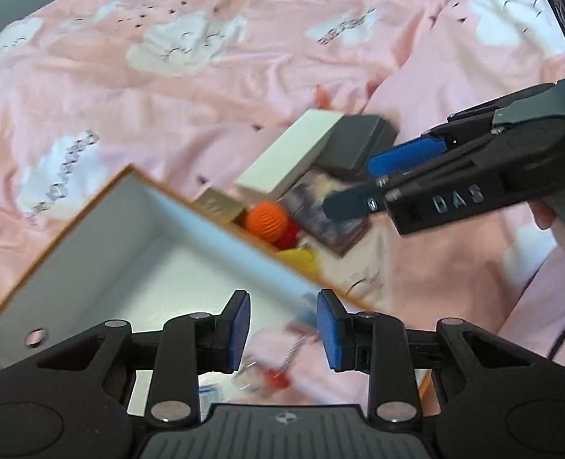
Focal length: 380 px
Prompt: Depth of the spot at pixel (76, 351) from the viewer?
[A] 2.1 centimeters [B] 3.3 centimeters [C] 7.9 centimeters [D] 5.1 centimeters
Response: [C] 7.9 centimeters

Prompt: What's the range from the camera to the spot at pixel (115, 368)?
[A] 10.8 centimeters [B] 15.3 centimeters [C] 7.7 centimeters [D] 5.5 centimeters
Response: [C] 7.7 centimeters

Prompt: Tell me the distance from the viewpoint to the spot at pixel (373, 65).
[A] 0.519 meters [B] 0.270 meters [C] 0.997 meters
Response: [A] 0.519 meters

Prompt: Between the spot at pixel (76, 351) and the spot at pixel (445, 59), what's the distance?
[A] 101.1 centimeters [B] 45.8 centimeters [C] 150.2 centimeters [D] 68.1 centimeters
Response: [B] 45.8 centimeters

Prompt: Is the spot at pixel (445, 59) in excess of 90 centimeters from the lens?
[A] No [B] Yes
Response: [A] No

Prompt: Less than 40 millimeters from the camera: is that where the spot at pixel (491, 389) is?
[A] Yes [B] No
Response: [B] No

